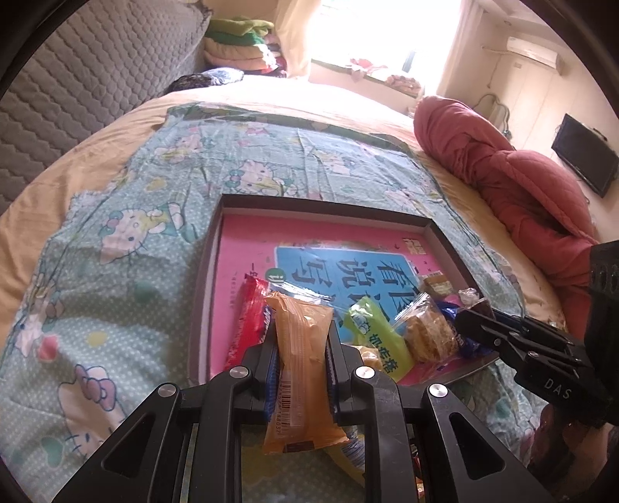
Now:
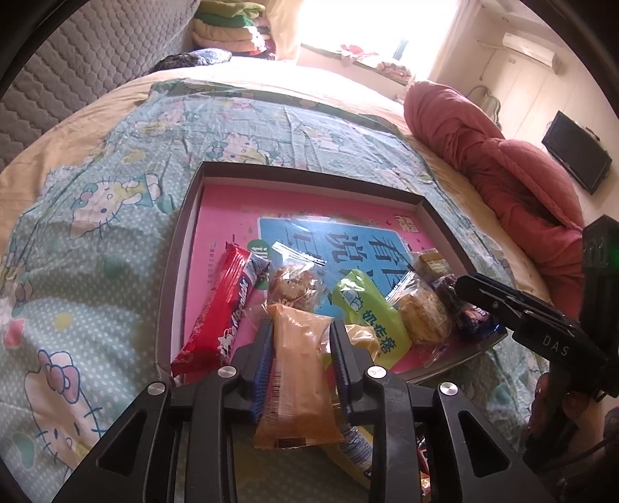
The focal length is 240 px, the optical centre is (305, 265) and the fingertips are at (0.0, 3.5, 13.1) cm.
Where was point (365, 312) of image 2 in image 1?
[372, 336]
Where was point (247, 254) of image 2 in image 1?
[266, 284]
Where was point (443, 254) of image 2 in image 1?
[448, 276]
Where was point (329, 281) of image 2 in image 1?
[339, 306]
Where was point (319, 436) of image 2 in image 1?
[325, 440]
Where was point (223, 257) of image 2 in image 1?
[244, 286]
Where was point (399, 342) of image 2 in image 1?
[401, 363]
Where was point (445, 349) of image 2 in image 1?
[443, 368]
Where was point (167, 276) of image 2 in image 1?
[196, 303]
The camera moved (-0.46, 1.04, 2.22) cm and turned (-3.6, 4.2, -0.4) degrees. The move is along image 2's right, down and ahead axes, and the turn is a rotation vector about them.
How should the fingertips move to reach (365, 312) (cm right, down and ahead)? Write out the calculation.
Match in image 1: (372, 336)
Lens distortion: too large to triangulate
Estimated depth ≈ 16.9 cm
Right of the camera ≈ 4.4 cm
Down from the camera ≈ 3.5 cm
Offset = (right, down, depth) - fingertips = (4.4, 3.5, 16.9) - (0.0, 3.5, 13.1) = (4.4, 0.0, 3.8) cm
If I closed now, would that point be between the fingertips? no
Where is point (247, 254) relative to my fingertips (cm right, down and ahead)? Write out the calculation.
Match in image 1: (266, 284)
Lens distortion: small
Without the rotation = (266, 284) rotated by (3.6, -4.2, 0.4) degrees = (248, 269)
Disparity in y = 269 - 254 = 15 px
Pixels from centre = 269 - 265 = 4 px
Depth = (focal length · move down - pixels from centre · move ahead) / disparity = (240 · 1.04 - 4 · 2.22) / 15 = (249.6 - 8.88) / 15 = 240.72 / 15 = 16.0 cm
Right of the camera = (x - centre x) · depth / focal length = (247 - 305) · 16.0 / 240 = -3.9 cm
Down from the camera = (y - centre y) · depth / focal length = (254 - 265) · 16.0 / 240 = -0.7 cm
Offset = (right, down, depth) - fingertips = (-3.9, -0.7, 16.0) - (0.0, 3.5, 13.1) = (-3.9, -4.2, 2.9) cm
If I closed now, would that point be between the fingertips? no
